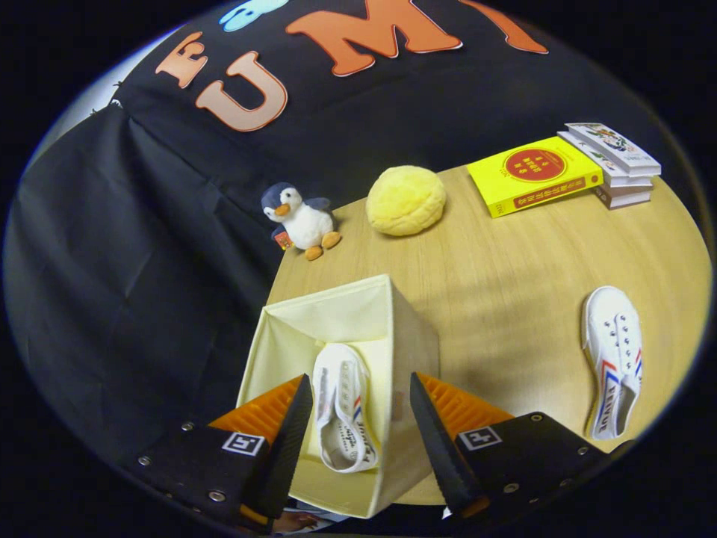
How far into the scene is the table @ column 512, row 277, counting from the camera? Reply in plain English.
That's 12.4 inches.

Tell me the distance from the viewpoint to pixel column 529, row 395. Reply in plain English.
That's 7.9 inches.

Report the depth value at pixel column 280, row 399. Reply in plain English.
Looks like 4.3 inches.

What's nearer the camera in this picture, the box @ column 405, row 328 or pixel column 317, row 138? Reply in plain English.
Looks like the box @ column 405, row 328.

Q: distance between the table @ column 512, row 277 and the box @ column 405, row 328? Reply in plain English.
They're about 8.7 inches apart.

